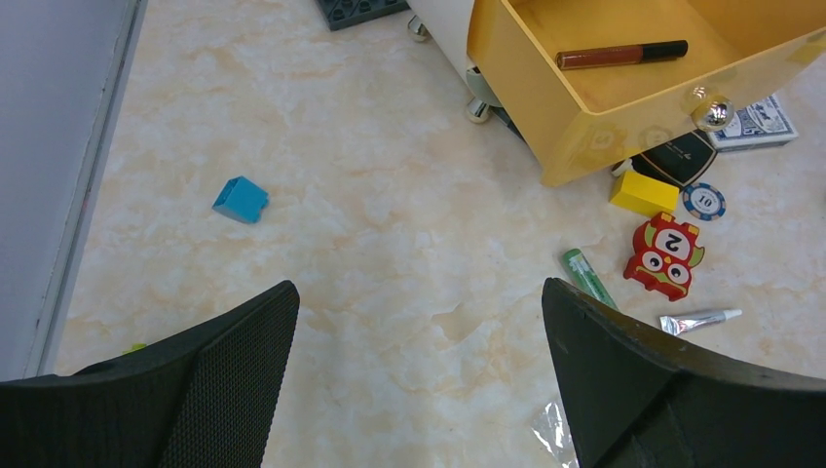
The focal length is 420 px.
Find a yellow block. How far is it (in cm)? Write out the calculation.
Location: (644, 195)
Edges: (614, 184), (675, 206)
Size in the image = sqrt((675 - 614)^2 + (206 - 184)^2) = 65 px
Actual size: about 5.5 cm
Depth = focal length * actual size / size in the image = 420 * 5.5 / 65 = 35.5 cm
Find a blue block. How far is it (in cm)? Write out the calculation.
Location: (242, 200)
Edges: (222, 190), (261, 210)
Size in the image = sqrt((261 - 222)^2 + (210 - 190)^2) = 44 px
Actual size: about 3.8 cm
Depth = focal length * actual size / size in the image = 420 * 3.8 / 44 = 36.3 cm
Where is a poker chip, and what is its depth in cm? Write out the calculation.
Location: (703, 200)
Edges: (686, 188), (722, 215)
Size in the image = sqrt((722 - 686)^2 + (215 - 188)^2) = 45 px
Actual size: about 4.0 cm
Depth = focal length * actual size / size in the image = 420 * 4.0 / 45 = 37.3 cm
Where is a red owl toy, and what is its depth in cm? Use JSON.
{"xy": [669, 253], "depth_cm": 36.2}
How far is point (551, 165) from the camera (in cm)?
27.1
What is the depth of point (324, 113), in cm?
43.2
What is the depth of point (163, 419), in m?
0.07
